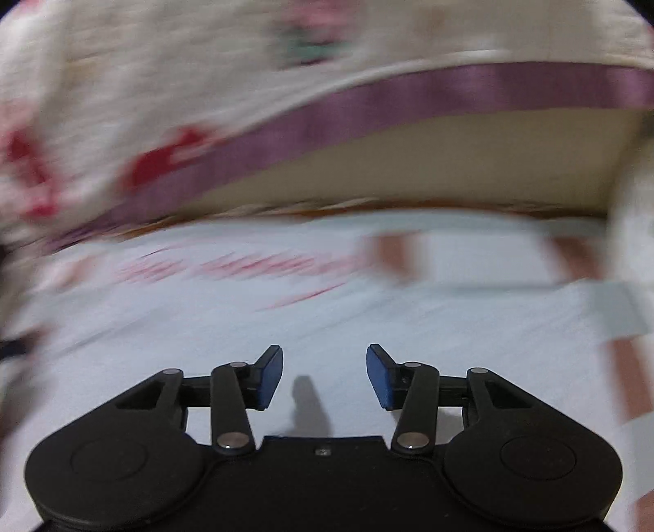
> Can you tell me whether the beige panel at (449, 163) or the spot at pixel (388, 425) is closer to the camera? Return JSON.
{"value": "spot at pixel (388, 425)"}
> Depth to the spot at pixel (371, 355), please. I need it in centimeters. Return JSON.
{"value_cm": 12.5}
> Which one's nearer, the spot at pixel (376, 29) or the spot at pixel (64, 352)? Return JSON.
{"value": "spot at pixel (376, 29)"}
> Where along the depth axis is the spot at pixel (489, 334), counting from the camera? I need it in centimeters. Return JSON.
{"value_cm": 19.3}
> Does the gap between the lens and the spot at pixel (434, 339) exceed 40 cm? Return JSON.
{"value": false}
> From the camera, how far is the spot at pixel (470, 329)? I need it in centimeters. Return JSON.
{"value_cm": 19.9}
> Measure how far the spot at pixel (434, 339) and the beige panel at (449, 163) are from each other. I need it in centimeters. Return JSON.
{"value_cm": 18.5}
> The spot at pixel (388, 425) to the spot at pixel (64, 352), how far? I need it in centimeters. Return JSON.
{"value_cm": 31.1}
